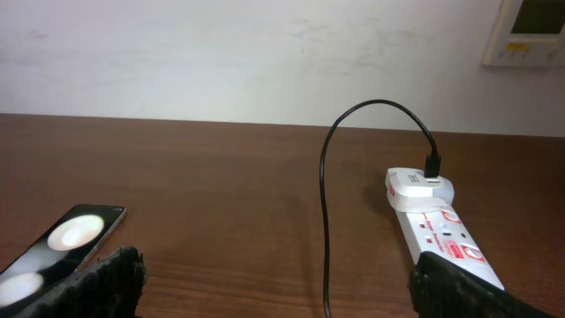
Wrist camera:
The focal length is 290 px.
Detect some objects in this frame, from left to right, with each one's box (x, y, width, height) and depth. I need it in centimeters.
- black smartphone: [0, 204, 125, 114], 31.1 cm
- black USB cable: [320, 99, 121, 219], 33.1 cm
- white power strip: [386, 168, 118, 122], 32.5 cm
- white plug adapter: [386, 168, 69, 45], 32.8 cm
- white wall control panel: [482, 0, 83, 67], 48.8 cm

